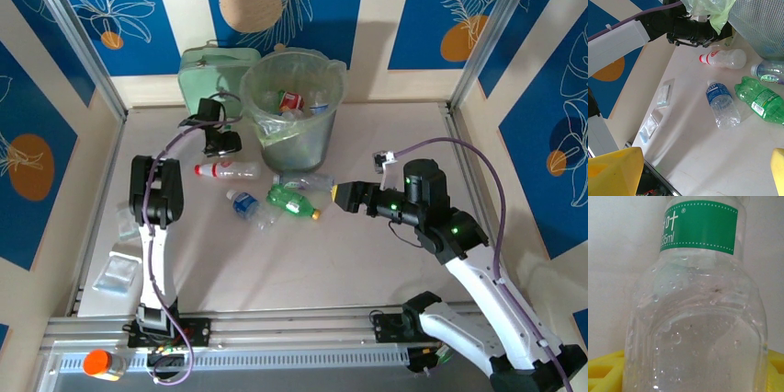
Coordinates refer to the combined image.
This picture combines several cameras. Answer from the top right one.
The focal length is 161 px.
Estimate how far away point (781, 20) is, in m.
0.267
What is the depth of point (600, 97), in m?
0.676
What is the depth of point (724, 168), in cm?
39.1
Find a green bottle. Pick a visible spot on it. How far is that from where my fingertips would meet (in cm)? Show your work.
Where the fingertips would meet: at (707, 155), depth ~ 9.4 cm
Green bottle: at (765, 104), depth ~ 32.5 cm
Forward = object depth - fingertip depth = 32.5 - 9.4 = 23.1 cm
Right of the fingertips ~ 12.2 cm
Down from the fingertips ~ -2.1 cm
Straight-line distance = sqrt(forward**2 + right**2 + down**2) = sqrt(23.1**2 + 12.2**2 + (-2.1)**2) = 26.2 cm
